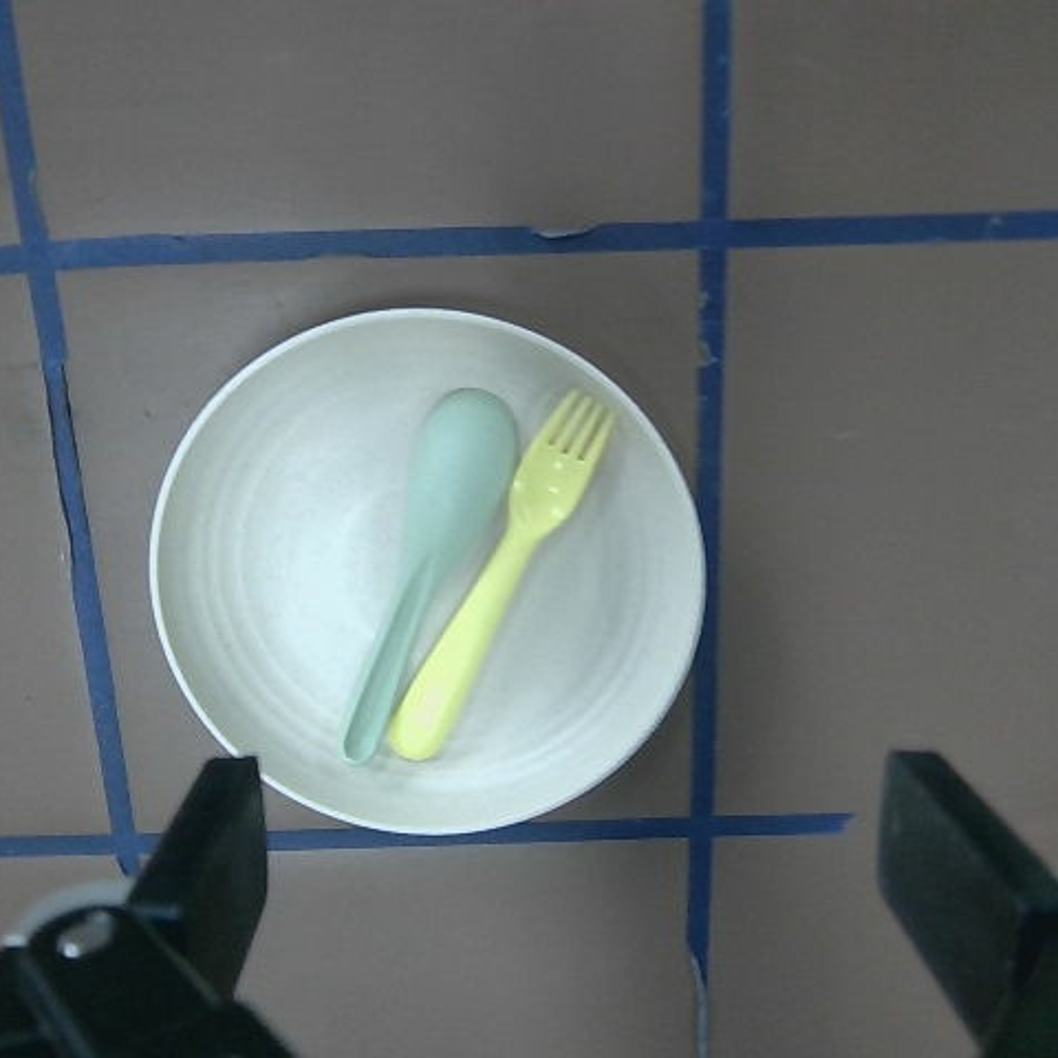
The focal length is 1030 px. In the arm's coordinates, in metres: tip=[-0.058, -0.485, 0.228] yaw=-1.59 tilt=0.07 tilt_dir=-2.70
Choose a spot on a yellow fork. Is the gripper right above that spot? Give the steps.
Yellow fork: at (563, 452)
Where the gripper would land: (522, 469)
Offset right in the picture: about 0.014 m
Offset up in the picture: about 0.006 m
Picture right, in the arm's axes = (cos(yaw), sin(yaw)) = (cos(-1.59), sin(-1.59)) = (-0.019, -1.000)
Picture up, in the arm's axes = (-sin(yaw), cos(yaw)) = (1.000, -0.019)
Move = offset right * picture right + offset up * picture up = 0.014 * (-0.019, -1.000) + 0.006 * (1.000, -0.019) = (0.006, -0.014) m
Target = tip + move = (-0.058, -0.485) + (0.006, -0.014) = (-0.052, -0.499) m
Distance to move = sqrt(0.006^2 + (-0.014)^2) = 0.015 m
Lined up (within 0.02 m)? 0.015 < 0.02, so yes
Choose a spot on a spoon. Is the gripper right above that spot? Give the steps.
Spoon: at (466, 446)
Where the gripper would land: (522, 469)
Offset right in the picture: about -0.020 m
Offset up in the picture: about 0.010 m
Picture right, in the arm's axes = (cos(yaw), sin(yaw)) = (cos(-1.59), sin(-1.59)) = (-0.019, -1.000)
Picture up, in the arm's axes = (-sin(yaw), cos(yaw)) = (1.000, -0.019)
Move = offset right * picture right + offset up * picture up = -0.020 * (-0.019, -1.000) + 0.010 * (1.000, -0.019) = (0.010, 0.020) m
Target = tip + move = (-0.058, -0.485) + (0.010, 0.020) = (-0.048, -0.465) m
Distance to move = sqrt(0.010^2 + 0.020^2) = 0.022 m
Lined up (within 0.02 m)? 0.022 >= 0.02, so no
